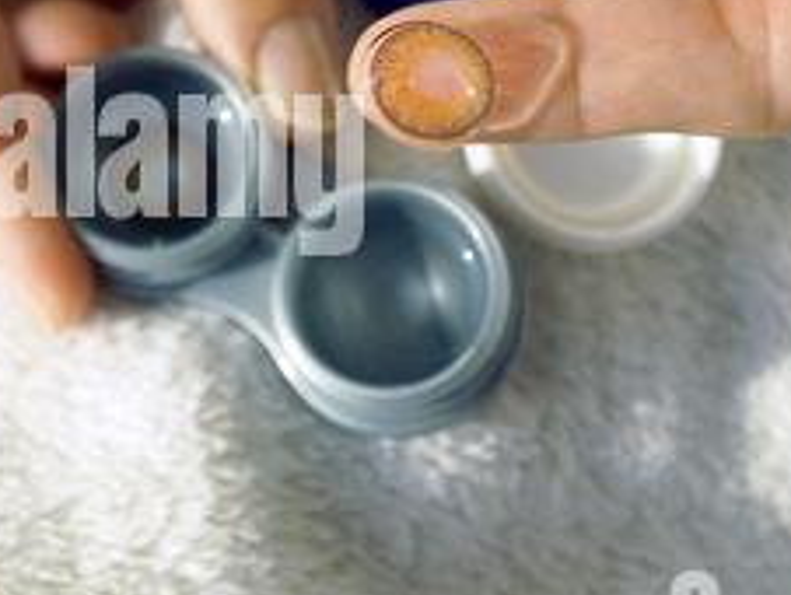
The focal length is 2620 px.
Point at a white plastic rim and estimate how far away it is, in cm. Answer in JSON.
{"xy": [600, 187], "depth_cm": 32.6}
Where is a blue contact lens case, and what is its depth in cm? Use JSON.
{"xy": [295, 267], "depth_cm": 31.5}
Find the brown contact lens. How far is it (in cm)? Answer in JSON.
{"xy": [432, 82], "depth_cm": 26.6}
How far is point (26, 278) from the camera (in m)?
0.315
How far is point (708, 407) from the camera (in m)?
0.320
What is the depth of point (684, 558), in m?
0.317
